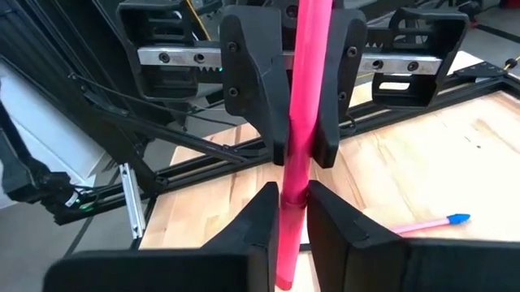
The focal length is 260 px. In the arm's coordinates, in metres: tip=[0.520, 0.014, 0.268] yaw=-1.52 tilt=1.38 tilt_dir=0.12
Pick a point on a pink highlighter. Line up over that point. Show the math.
Pink highlighter: at (298, 169)
Spot straight below the gripper: (289, 191)
Gap right in the picture ≈ 0.008 m
Gap up in the picture ≈ -0.006 m, ignoring height (the point only appears above the landing spot because of the viewpoint)
Picture right, in the arm's axes = (cos(yaw), sin(yaw)) = (cos(-1.52), sin(-1.52)) = (0.051, -0.999)
Picture up, in the arm's axes = (-sin(yaw), cos(yaw)) = (0.999, 0.051)
Move = gap right · picture right + gap up · picture up = 0.008 · (0.051, -0.999) + (-0.006) · (0.999, 0.051) = (-0.006, -0.008) m
Target = tip + move = (0.520, 0.014) + (-0.006, -0.008) = (0.514, 0.006) m
Length of the move = √((-0.006)² + (-0.008)²) = 0.010 m
Lined up to begin with (within 0.02 m)? 0.010 < 0.02, so yes
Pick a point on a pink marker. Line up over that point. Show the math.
Pink marker: at (456, 219)
Spot straight below the gripper: (289, 191)
Gap right in the picture ≈ 0.151 m
Gap up in the picture ≈ 0.145 m, ignoring height (the point only appears below the landing spot because of the viewpoint)
Picture right, in the arm's axes = (cos(yaw), sin(yaw)) = (cos(-1.52), sin(-1.52)) = (0.051, -0.999)
Picture up, in the arm's axes = (-sin(yaw), cos(yaw)) = (0.999, 0.051)
Move = gap right · picture right + gap up · picture up = 0.151 · (0.051, -0.999) + 0.145 · (0.999, 0.051) = (0.153, -0.143) m
Target = tip + move = (0.520, 0.014) + (0.153, -0.143) = (0.673, -0.129) m
Length of the move = √(0.153² + (-0.143)²) = 0.209 m
Lined up to begin with (within 0.02 m)? 0.209 ≥ 0.02, so no
